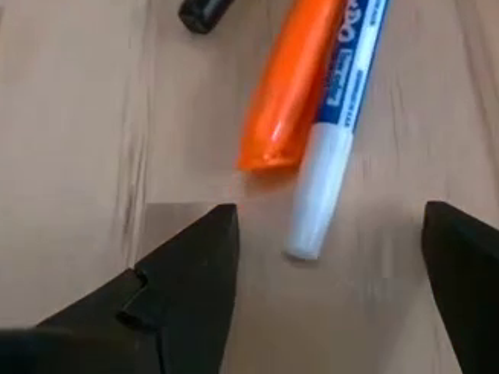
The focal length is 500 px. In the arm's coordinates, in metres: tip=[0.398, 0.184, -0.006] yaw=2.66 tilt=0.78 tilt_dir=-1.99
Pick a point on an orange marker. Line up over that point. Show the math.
Orange marker: at (289, 92)
Spot straight below the gripper: (339, 220)
Error right in the picture ≈ -0.010 m
Error up in the picture ≈ 0.028 m
Picture right, in the arm's axes = (cos(yaw), sin(yaw)) = (cos(2.66), sin(2.66)) = (-0.886, 0.463)
Picture up, in the arm's axes = (-sin(yaw), cos(yaw)) = (-0.463, -0.886)
Move = error right × picture right + error up × picture up = -0.010 × (-0.886, 0.463) + 0.028 × (-0.463, -0.886) = (-0.004, -0.029) m
Target = tip + move = (0.398, 0.184) + (-0.004, -0.029) = (0.394, 0.155) m
Length of the move = √((-0.004)² + (-0.029)²) = 0.029 m
Lined up to begin with (within 0.02 m)? 0.029 ≥ 0.02, so no
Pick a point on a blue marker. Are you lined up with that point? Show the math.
Blue marker: at (333, 130)
Spot straight below the gripper: (339, 220)
Error right in the picture ≈ 0.000 m
Error up in the picture ≈ 0.019 m
Picture right, in the arm's axes = (cos(yaw), sin(yaw)) = (cos(2.66), sin(2.66)) = (-0.886, 0.463)
Picture up, in the arm's axes = (-sin(yaw), cos(yaw)) = (-0.463, -0.886)
Move = error right × picture right + error up × picture up = 0.000 × (-0.886, 0.463) + 0.019 × (-0.463, -0.886) = (-0.009, -0.017) m
Target = tip + move = (0.398, 0.184) + (-0.009, -0.017) = (0.389, 0.167) m
Length of the move = √((-0.009)² + (-0.017)²) = 0.019 m
Lined up (within 0.02 m)? 0.019 < 0.02, so yes
